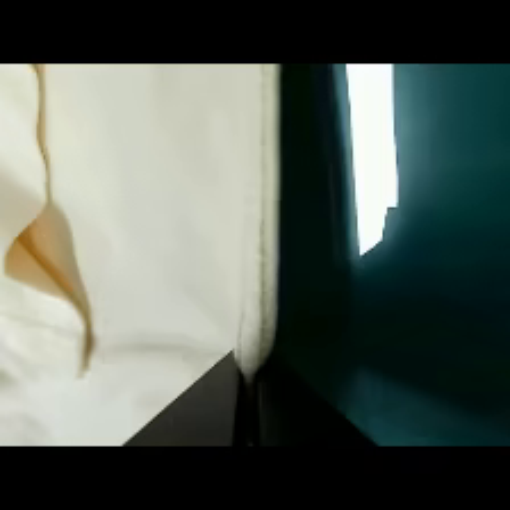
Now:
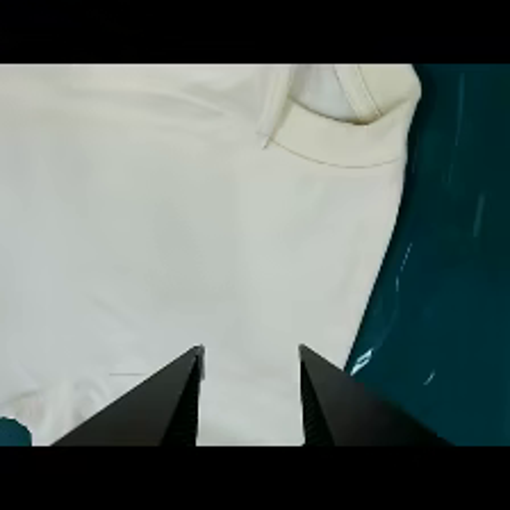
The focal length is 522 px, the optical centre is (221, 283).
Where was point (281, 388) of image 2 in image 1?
out of view
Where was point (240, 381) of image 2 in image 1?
out of view
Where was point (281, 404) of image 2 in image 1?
out of view
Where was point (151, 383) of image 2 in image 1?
on the gripper
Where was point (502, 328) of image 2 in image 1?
out of view
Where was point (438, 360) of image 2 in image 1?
out of view
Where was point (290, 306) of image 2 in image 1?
out of view
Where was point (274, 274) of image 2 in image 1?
out of view
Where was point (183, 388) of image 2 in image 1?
on the gripper
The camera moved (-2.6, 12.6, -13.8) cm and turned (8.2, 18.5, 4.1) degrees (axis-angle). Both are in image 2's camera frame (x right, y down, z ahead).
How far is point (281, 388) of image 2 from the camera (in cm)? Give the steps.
Same point in image 1: out of view, so can't triangulate
Estimated depth: about 36.2 cm
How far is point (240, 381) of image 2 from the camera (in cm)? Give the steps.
Same point in image 1: out of view, so can't triangulate
Estimated depth: about 37.0 cm
